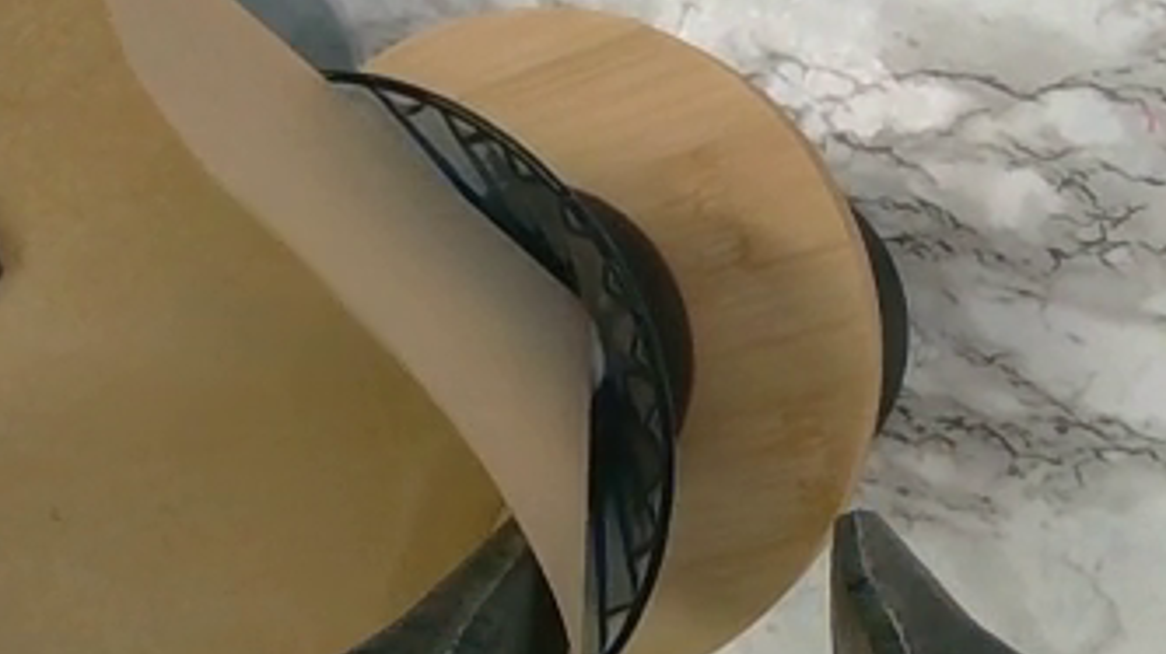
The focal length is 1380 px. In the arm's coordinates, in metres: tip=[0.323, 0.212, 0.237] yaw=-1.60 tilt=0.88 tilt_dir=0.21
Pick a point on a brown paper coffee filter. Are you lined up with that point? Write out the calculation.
Brown paper coffee filter: pixel (260, 379)
Where the gripper would land, going straight down: (851, 469)
Error right in the picture ≈ -0.041 m
Error up in the picture ≈ 0.019 m
Picture right, in the arm's axes = (cos(yaw), sin(yaw)) = (cos(-1.60), sin(-1.60)) = (-0.029, -1.000)
Picture up, in the arm's axes = (-sin(yaw), cos(yaw)) = (1.000, -0.029)
Move = error right × picture right + error up × picture up = -0.041 × (-0.029, -1.000) + 0.019 × (1.000, -0.029) = (0.020, 0.040) m
Target = tip + move = (0.323, 0.212) + (0.020, 0.040) = (0.343, 0.252) m
Distance to move = √(0.020² + 0.040²) = 0.045 m
Lined up (within 0.02 m)? 0.045 ≥ 0.02, so no
